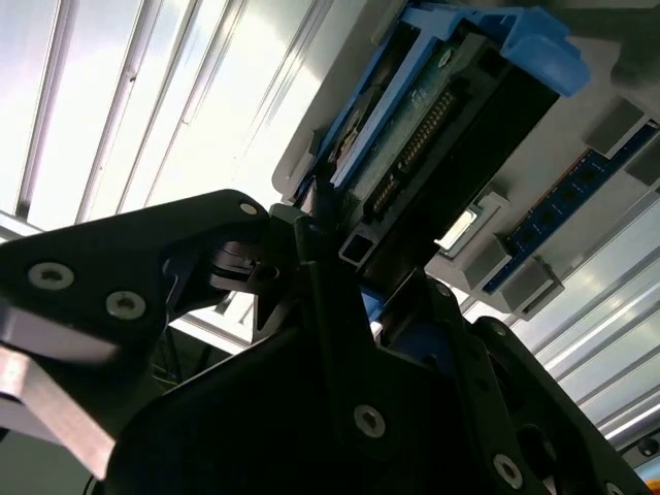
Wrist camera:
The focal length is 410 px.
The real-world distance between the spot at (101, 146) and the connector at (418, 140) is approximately 23.7 centimeters.
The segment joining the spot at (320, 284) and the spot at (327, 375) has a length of 2.6 centimeters.
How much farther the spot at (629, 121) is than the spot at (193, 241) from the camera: 13.1 centimeters.
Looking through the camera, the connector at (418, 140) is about 11.0 centimeters away.
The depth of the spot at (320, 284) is 9.3 centimeters.
